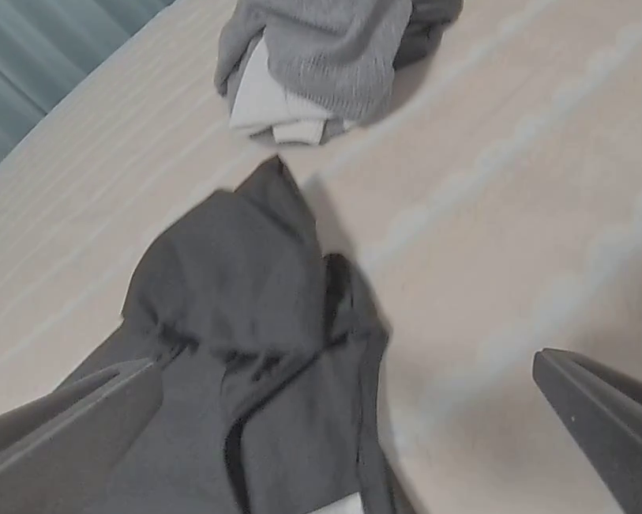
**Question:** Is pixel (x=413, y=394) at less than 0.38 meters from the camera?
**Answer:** yes

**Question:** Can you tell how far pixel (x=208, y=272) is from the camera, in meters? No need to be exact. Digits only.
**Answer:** 0.19

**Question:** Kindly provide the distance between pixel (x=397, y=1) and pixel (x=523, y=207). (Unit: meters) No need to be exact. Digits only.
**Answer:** 0.15

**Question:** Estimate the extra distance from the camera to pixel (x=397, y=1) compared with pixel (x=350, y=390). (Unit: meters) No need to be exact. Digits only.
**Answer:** 0.05

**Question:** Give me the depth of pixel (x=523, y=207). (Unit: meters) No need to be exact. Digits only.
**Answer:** 0.17

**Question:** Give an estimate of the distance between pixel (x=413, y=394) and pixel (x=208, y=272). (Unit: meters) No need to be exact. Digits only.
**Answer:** 0.10

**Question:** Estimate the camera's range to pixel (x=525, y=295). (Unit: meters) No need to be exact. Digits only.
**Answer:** 0.16

